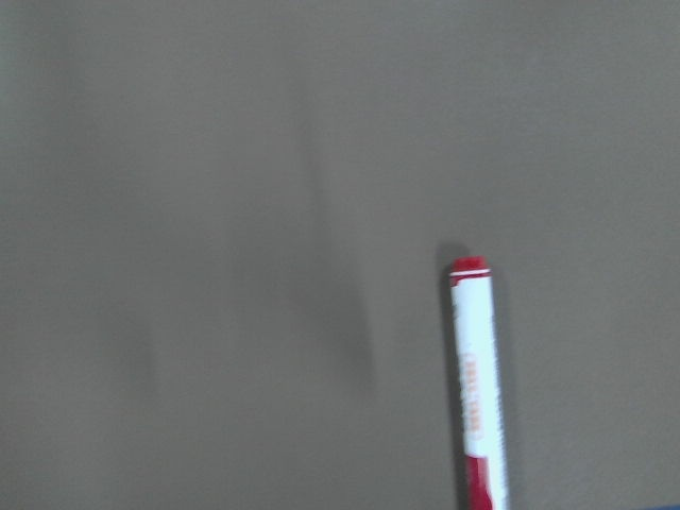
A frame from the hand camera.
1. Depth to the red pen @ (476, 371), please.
7.7 inches
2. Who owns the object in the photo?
The photo can't tell.
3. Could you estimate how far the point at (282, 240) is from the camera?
8.1 inches
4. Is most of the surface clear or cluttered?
Mostly clear.
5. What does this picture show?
A slim white marker-like stick with red ends lies on a plain grey surface, with a bit of something blue at the bottom right edge.
